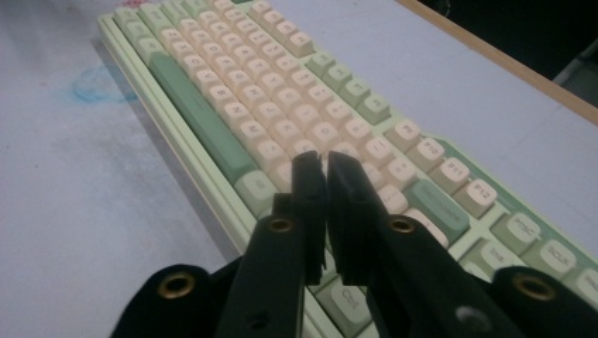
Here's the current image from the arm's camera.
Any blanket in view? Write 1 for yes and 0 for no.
0

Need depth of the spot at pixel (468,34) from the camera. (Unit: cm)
45.7 centimeters

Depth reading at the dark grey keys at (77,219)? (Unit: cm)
dark grey keys not found

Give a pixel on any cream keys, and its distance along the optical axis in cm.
(282,106), 20.4 centimeters

